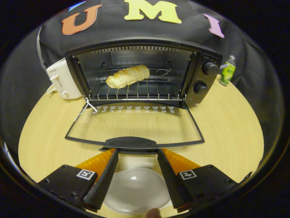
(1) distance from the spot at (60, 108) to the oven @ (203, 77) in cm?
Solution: 44.2 centimetres
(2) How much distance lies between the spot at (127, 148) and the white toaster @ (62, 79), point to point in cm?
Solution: 28.1 centimetres
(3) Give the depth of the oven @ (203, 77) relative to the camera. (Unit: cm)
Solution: 18.1 centimetres
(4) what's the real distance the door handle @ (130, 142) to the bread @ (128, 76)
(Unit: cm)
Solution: 15.9 centimetres
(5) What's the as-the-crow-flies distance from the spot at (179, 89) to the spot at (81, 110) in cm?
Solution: 28.2 centimetres
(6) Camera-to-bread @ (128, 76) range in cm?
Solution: 20.7 centimetres
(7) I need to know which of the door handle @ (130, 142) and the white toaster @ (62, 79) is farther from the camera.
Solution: the white toaster
